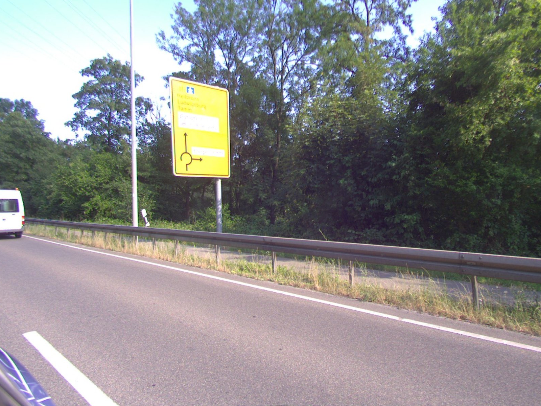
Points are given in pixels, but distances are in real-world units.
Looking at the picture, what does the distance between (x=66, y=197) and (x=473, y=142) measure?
2943 cm

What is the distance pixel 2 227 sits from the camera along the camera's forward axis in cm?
1398

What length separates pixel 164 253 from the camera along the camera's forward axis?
10009 millimetres

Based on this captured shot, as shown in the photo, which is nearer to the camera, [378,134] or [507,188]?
[507,188]

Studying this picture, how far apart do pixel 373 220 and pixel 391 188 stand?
4.73ft

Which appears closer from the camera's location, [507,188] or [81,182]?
[507,188]

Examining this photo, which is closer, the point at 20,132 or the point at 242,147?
the point at 242,147

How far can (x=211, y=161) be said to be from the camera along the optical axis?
12.7m

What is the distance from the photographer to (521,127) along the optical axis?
7.08 meters

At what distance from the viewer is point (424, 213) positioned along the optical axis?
892 cm

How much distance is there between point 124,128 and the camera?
108 feet

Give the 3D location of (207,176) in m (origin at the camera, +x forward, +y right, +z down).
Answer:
(12.73, -2.37, -0.96)

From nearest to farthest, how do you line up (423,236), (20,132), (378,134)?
1. (423,236)
2. (378,134)
3. (20,132)

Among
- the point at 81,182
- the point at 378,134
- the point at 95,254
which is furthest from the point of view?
the point at 81,182

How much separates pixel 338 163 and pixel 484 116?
3.93 metres

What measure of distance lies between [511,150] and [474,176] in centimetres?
99

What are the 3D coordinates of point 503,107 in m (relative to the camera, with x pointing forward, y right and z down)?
(6.57, 4.67, -1.86)

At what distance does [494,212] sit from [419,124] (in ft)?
8.92

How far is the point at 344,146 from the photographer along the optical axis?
9.80 m

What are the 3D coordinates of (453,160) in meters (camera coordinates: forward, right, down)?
(7.79, 4.31, -0.98)

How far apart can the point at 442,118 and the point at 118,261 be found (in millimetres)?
9431

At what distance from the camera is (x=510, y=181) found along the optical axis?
6.90 metres

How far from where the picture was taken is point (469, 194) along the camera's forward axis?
320 inches
